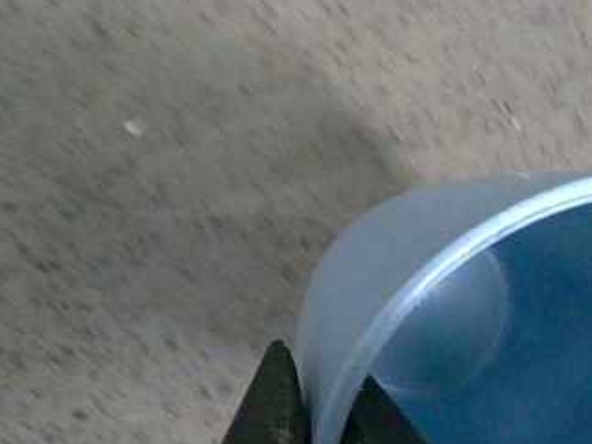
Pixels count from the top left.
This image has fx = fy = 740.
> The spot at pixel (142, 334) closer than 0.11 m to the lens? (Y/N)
N
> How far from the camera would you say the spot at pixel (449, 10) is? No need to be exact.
About 0.24 m
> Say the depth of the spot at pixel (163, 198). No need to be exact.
About 0.19 m
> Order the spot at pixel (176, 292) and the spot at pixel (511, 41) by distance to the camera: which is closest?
The spot at pixel (176, 292)
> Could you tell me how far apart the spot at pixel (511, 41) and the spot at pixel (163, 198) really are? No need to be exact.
About 0.13 m
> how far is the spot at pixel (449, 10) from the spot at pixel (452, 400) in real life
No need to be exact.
About 0.13 m
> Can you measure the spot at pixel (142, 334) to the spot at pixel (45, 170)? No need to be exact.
About 0.05 m
